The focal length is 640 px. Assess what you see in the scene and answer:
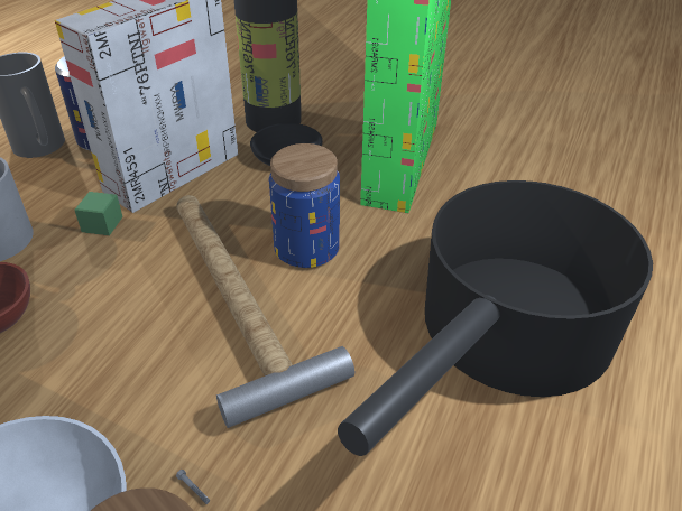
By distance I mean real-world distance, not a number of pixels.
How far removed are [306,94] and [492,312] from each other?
54.3cm

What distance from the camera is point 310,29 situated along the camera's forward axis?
1093 millimetres

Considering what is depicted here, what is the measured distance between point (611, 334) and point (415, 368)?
0.589 feet

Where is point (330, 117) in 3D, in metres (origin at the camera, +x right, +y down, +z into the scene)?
(-0.015, -0.189, 0.867)

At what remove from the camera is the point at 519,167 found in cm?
77.7

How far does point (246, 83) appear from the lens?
798mm

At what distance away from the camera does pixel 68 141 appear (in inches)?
32.23

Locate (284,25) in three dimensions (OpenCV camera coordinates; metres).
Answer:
(-0.067, -0.272, 0.743)

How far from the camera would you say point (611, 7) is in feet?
3.81

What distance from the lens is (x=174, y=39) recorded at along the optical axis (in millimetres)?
642

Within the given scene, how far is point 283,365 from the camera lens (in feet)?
1.70

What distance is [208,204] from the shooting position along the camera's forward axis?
2.359 feet

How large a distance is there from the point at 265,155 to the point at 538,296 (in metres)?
0.37

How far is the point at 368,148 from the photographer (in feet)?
2.19

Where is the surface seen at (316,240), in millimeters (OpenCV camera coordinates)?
(-23, -15, 613)
